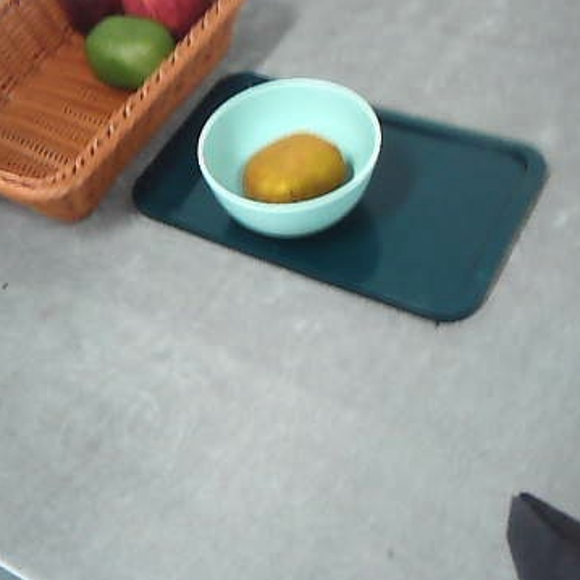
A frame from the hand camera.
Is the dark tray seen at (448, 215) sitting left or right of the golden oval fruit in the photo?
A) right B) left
A)
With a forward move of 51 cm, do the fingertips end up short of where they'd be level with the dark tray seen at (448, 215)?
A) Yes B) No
B)
